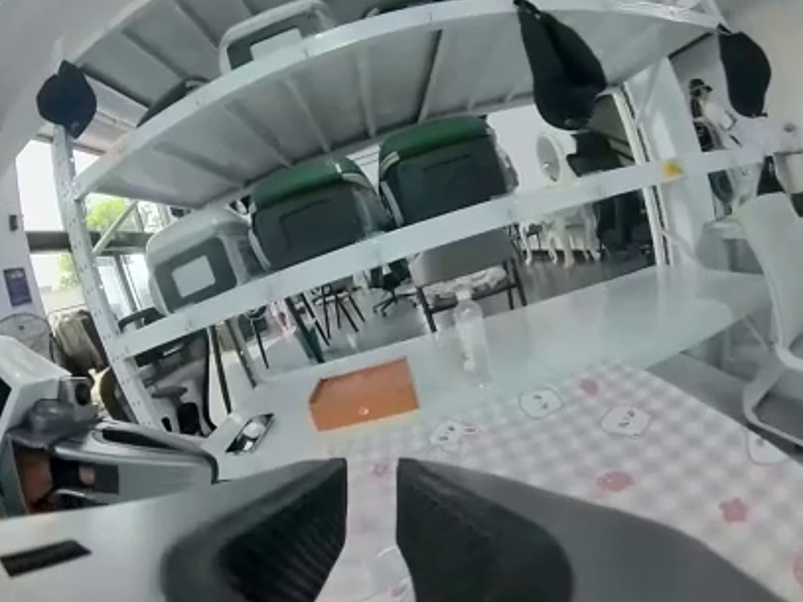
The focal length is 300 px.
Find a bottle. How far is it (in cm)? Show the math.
Pixel: (468, 314)
Opposite edges: (464, 286), (479, 384)
Size in the image = √((479 − 464)² + (384 − 286)²) = 99 px
Real size ≈ 22.3 cm
Depth = focal length × real size ÷ size in the image = 300 × 22.3 ÷ 99 = 67.6 cm
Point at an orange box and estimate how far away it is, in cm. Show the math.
Pixel: (379, 391)
Opposite edges: (310, 409), (411, 383)
Size in the image = √((411 − 310)² + (409 − 383)²) = 104 px
Real size ≈ 23.8 cm
Depth = focal length × real size ÷ size in the image = 300 × 23.8 ÷ 104 = 68.7 cm
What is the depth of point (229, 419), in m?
0.891
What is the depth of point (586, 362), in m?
0.579
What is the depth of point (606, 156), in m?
1.645
